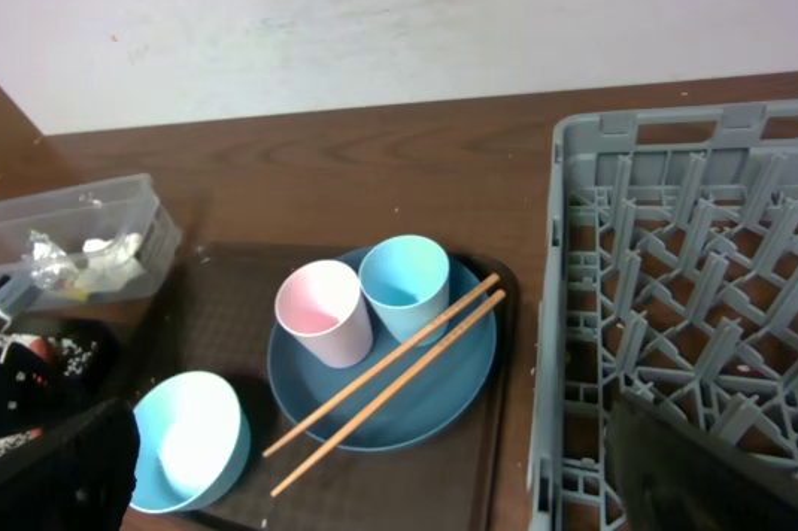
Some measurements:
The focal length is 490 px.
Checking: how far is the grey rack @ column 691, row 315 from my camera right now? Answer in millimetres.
378 mm
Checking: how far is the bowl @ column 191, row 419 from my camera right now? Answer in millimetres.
456 mm
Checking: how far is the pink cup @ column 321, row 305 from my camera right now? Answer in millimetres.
456 mm
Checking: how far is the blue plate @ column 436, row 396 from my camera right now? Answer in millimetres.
414 mm
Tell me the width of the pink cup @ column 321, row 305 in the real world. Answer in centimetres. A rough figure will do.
10 cm
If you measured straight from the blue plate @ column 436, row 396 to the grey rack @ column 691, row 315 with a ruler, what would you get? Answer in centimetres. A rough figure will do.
21 cm
